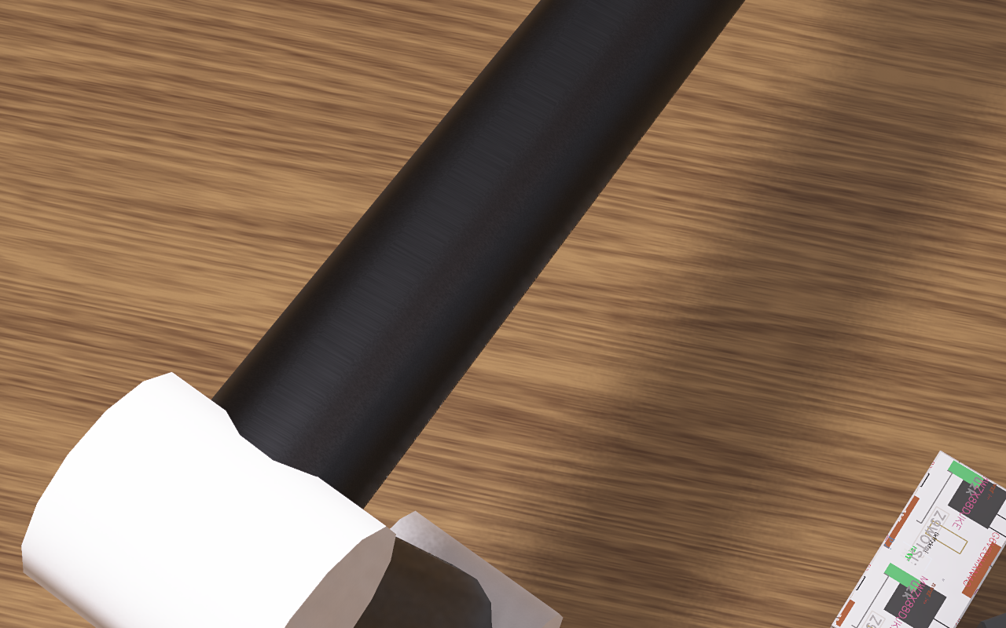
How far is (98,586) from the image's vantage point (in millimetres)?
580

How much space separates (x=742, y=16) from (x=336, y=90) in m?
0.217

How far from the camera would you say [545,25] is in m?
0.686

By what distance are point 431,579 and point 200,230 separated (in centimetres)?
44.7

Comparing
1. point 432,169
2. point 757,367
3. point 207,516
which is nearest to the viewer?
point 207,516

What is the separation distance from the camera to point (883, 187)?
1.197 metres

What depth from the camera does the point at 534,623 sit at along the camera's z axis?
893 millimetres

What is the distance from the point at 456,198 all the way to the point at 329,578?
0.402ft

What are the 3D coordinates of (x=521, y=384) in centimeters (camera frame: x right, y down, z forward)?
(0.9, 3.4, 115.1)

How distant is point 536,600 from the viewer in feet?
2.980

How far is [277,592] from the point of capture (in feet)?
1.855

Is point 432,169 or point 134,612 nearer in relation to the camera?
point 134,612

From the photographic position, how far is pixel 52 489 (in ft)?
1.903

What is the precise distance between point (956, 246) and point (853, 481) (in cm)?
13.9

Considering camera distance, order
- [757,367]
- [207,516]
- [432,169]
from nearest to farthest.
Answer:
[207,516], [432,169], [757,367]

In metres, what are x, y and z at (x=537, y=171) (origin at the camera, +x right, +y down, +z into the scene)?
(0.010, -0.040, 0.655)

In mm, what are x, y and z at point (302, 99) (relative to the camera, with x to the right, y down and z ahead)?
(-104, -111, 1214)

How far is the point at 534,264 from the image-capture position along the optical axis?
2.157ft

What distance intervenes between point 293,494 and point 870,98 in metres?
0.698

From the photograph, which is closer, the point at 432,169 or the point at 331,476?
the point at 331,476

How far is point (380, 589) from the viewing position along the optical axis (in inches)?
27.12

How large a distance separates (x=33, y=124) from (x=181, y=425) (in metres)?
0.652
